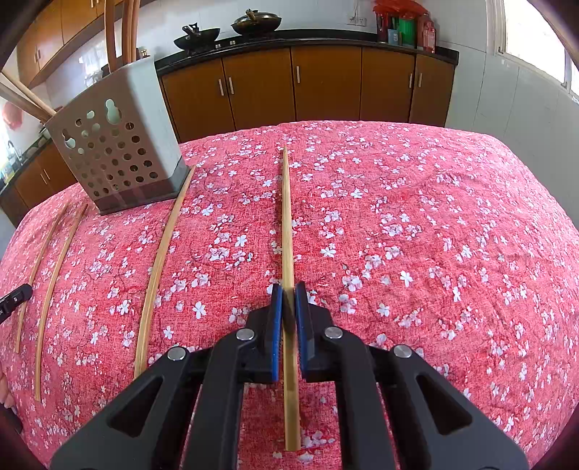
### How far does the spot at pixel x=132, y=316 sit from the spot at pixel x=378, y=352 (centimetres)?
Looks like 15.6cm.

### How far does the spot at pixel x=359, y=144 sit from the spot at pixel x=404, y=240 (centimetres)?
Looks like 15.5cm.

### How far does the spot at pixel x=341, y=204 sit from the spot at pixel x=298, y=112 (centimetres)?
Looks like 128.7cm.

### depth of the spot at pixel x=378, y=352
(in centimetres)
7.1cm from the camera.

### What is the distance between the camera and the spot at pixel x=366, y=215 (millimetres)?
I'd estimate 172mm.

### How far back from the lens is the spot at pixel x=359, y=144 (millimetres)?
Approximately 253mm.

